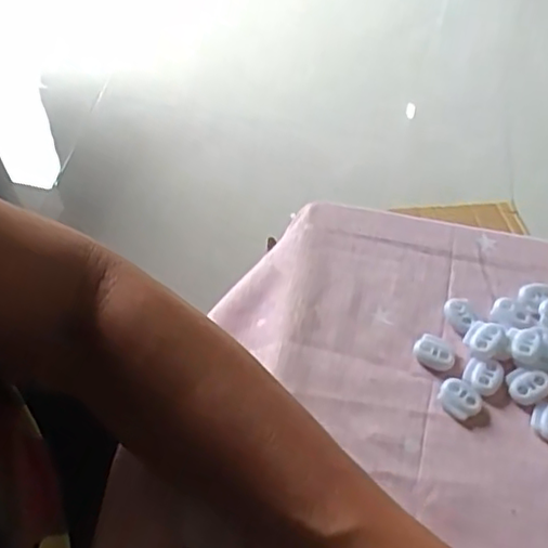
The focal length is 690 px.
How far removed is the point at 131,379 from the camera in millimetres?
291

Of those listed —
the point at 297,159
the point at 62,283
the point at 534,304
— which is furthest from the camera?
the point at 297,159

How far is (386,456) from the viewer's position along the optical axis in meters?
0.345

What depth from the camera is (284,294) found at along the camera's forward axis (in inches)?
15.87

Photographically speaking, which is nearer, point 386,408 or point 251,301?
point 386,408

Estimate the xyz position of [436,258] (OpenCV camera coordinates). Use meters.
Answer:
(0.100, -0.010, 0.421)

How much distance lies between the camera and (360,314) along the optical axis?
1.289 ft

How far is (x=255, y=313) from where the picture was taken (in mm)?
407

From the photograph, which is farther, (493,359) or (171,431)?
(493,359)

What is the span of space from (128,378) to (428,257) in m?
0.210

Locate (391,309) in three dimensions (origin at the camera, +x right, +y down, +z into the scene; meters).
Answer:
(0.068, 0.020, 0.396)

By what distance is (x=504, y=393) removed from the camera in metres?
0.368

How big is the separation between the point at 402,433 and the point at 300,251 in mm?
127

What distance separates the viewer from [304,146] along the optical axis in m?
1.705

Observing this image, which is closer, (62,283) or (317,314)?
(62,283)

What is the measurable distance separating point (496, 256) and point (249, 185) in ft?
5.296

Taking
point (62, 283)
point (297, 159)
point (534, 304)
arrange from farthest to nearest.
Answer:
point (297, 159) → point (534, 304) → point (62, 283)

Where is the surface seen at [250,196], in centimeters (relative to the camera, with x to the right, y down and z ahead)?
(-6.8, -22.5, 198.6)

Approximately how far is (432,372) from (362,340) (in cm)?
4.1

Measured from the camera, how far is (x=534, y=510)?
1.091 ft

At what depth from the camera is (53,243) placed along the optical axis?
29.3 centimetres

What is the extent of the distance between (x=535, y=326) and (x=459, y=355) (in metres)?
0.048

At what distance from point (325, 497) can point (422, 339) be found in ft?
0.458
